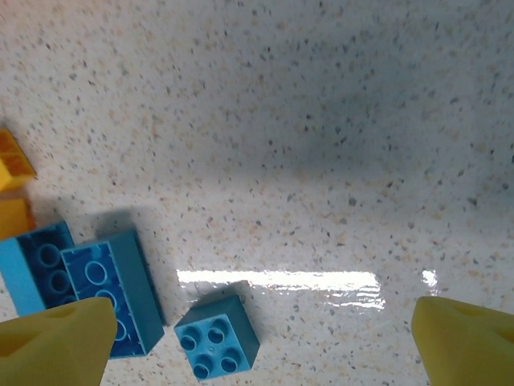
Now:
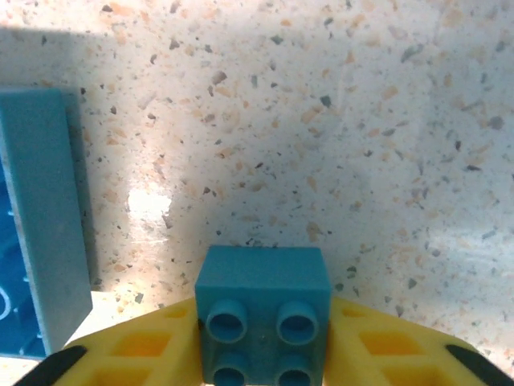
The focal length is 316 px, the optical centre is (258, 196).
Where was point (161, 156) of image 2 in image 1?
[190, 257]
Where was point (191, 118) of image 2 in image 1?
[201, 238]
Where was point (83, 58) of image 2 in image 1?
[154, 219]
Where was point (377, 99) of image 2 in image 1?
[282, 218]
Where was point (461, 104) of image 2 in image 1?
[322, 215]
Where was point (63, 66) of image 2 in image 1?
[146, 223]
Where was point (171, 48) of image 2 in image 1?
[188, 210]
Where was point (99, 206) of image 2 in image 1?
[165, 284]
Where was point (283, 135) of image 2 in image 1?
[243, 241]
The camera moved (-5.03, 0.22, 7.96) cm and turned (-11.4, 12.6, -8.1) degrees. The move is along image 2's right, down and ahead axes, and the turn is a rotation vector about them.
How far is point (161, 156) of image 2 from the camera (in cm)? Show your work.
Same point in image 1: (190, 257)
Lens distortion: small
With the camera's turn undone = (190, 257) rotated by (11.4, -12.6, 8.1) degrees = (110, 180)
Shift in x = 110 − 161 = -51 px
Pixels from centre = 110 − 258 = -148 px
Depth = (focal length × move right − pixels from centre × move ahead) / shift = (316 × (-5.03) − (-148) × 7.96) / (-51) = (-1589.48 − (-1178.08)) / (-51) = -411.4 / (-51) = 8.1 cm
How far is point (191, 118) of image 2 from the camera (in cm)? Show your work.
Same point in image 1: (201, 238)
Lens distortion: small
With the camera's turn undone = (201, 238) rotated by (11.4, -12.6, 8.1) degrees = (124, 161)
Shift in x = 124 − 191 = -67 px
Pixels from centre = 124 − 258 = -134 px
Depth = (focal length × move right − pixels from centre × move ahead) / shift = (316 × (-5.03) − (-134) × 7.96) / (-67) = (-1589.48 − (-1066.64)) / (-67) = -522.84 / (-67) = 7.8 cm
